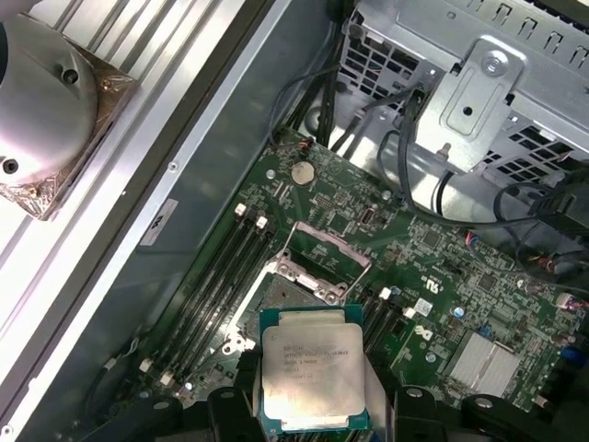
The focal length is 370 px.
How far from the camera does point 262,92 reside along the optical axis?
233 millimetres

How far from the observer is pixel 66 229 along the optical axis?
1.124 ft

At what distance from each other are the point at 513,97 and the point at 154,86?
30.4 cm

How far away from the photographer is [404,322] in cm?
28.3

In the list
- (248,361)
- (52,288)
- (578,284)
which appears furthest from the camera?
(52,288)

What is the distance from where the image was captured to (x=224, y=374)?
304 mm

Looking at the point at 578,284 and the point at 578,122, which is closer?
the point at 578,122

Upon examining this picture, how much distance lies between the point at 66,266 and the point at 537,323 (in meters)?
0.42

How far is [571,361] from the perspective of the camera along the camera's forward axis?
0.978ft

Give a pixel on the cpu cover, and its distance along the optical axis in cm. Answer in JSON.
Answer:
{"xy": [325, 251], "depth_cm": 31.1}

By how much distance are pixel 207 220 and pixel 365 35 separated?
0.586 ft

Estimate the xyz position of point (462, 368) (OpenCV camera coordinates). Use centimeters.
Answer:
(13.7, 11.6, 29.3)

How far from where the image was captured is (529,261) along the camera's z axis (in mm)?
303

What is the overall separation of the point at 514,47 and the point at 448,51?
0.04 metres

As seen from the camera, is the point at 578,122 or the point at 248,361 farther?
the point at 578,122

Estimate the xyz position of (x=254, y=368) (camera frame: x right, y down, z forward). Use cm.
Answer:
(-1.4, 5.4, 13.7)

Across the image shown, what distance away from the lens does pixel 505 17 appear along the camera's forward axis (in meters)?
0.24

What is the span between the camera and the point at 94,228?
0.34m
